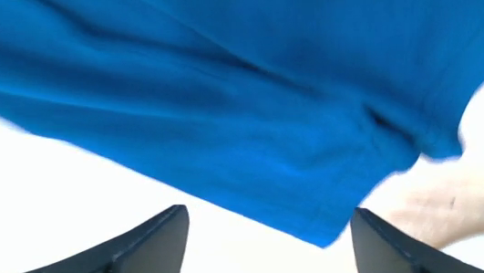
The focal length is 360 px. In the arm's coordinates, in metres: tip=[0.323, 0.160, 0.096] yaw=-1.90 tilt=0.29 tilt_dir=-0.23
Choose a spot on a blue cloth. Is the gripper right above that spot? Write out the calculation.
Blue cloth: at (267, 81)
Spot straight below the gripper: (273, 123)
Gap right in the image ≈ -0.004 m
Gap up in the image ≈ 0.026 m
Image right, in the arm's axes = (cos(yaw), sin(yaw)) = (cos(-1.90), sin(-1.90)) = (-0.323, -0.946)
Image up, in the arm's axes = (-sin(yaw), cos(yaw)) = (0.946, -0.323)
Move = gap right * image right + gap up * image up = -0.004 * (-0.323, -0.946) + 0.026 * (0.946, -0.323) = (0.026, -0.005) m
Target = tip + move = (0.323, 0.160) + (0.026, -0.005) = (0.349, 0.155) m
Distance to move = sqrt(0.026^2 + (-0.005)^2) = 0.026 m
Lined up (within 0.02 m)? 0.026 >= 0.02, so no
